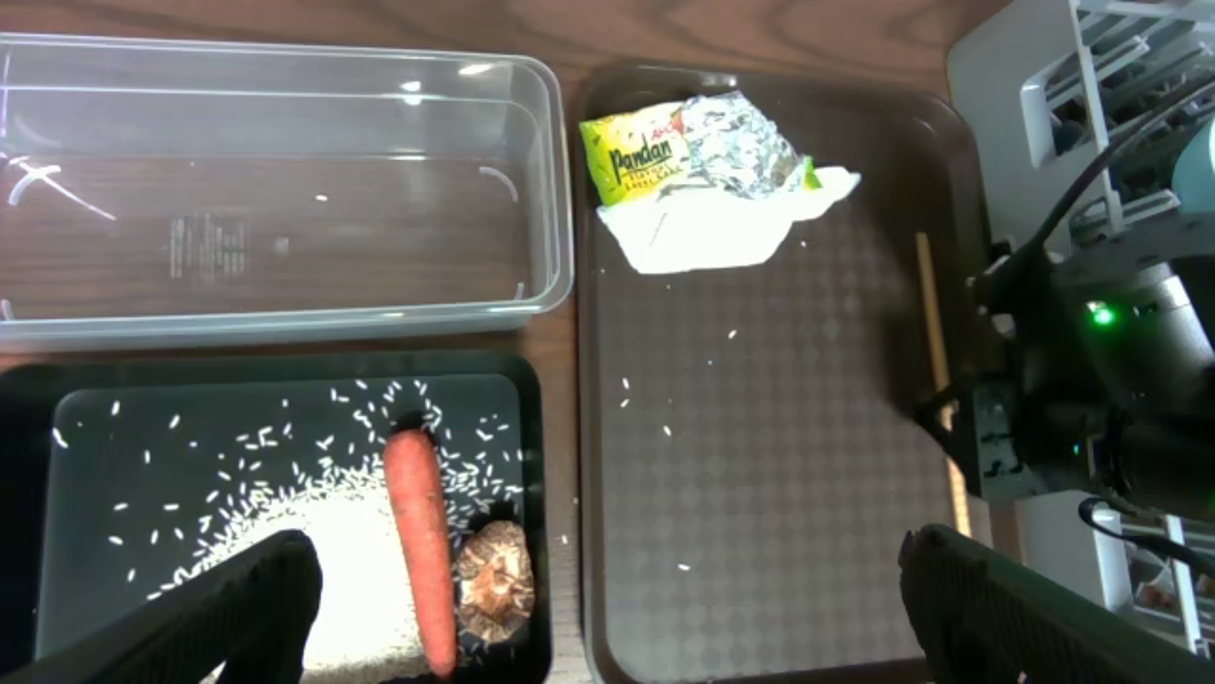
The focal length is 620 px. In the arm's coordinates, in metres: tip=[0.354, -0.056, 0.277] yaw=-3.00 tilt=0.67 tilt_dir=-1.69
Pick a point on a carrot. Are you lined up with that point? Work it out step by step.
Carrot: at (411, 464)
Spot straight below the gripper: (511, 486)
Offset right in the image ≈ -0.055 m
Offset up in the image ≈ 0.012 m
Image right, in the arm's axes = (cos(yaw), sin(yaw)) = (cos(-3.00), sin(-3.00)) = (-0.990, -0.141)
Image up, in the arm's axes = (-sin(yaw), cos(yaw)) = (0.141, -0.990)
Move = offset right × image right + offset up × image up = -0.055 × (-0.990, -0.141) + 0.012 × (0.141, -0.990) = (0.056, -0.004) m
New position = tip + move = (0.354, -0.056) + (0.056, -0.004) = (0.410, -0.060) m
Distance to move = √(0.056² + (-0.004)²) = 0.056 m
Lined up (within 0.02 m)? 0.056 ≥ 0.02, so no
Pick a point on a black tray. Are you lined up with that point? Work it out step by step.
Black tray: at (752, 510)
Spot straight below the gripper: (511, 486)
Offset right in the image ≈ 0.151 m
Offset up in the image ≈ -0.015 m
Image right, in the arm's axes = (cos(yaw), sin(yaw)) = (cos(-3.00), sin(-3.00)) = (-0.990, -0.141)
Image up, in the arm's axes = (-sin(yaw), cos(yaw)) = (0.141, -0.990)
Move = offset right × image right + offset up × image up = 0.151 × (-0.990, -0.141) + (-0.015) × (0.141, -0.990) = (-0.152, -0.006) m
New position = tip + move = (0.354, -0.056) + (-0.152, -0.006) = (0.202, -0.062) m
Distance to move = √((-0.152)² + (-0.006)²) = 0.152 m
Lined up (within 0.02 m)? 0.152 ≥ 0.02, so no
